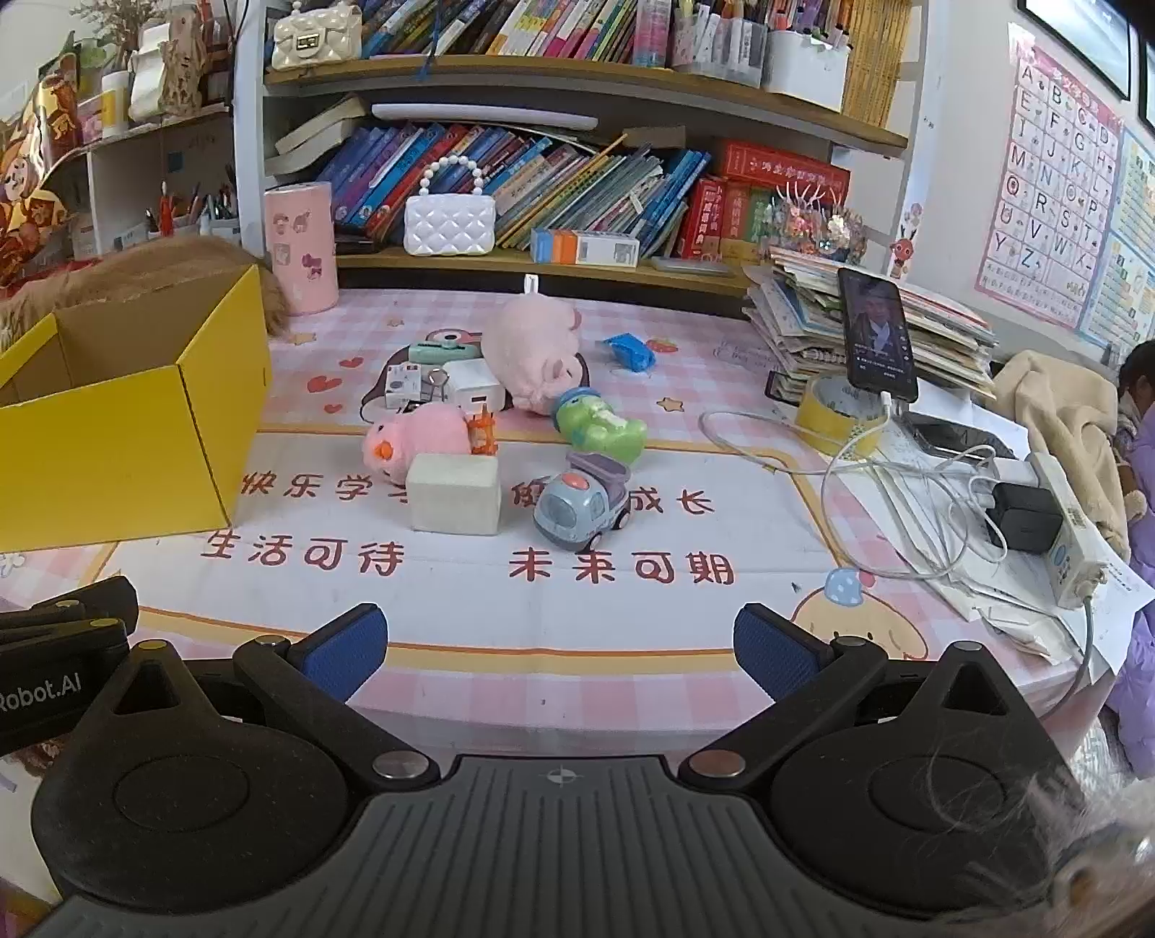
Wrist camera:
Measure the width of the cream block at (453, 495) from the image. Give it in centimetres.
Just about 5.5 centimetres.
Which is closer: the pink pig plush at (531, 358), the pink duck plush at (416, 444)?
the pink duck plush
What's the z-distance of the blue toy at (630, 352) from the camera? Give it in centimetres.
Somewhere near 52.3 centimetres.
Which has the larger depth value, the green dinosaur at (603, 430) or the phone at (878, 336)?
It's the phone.
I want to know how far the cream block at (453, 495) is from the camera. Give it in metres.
Somewhere near 0.307 metres.
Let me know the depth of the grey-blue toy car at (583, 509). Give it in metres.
Maybe 0.305 metres.
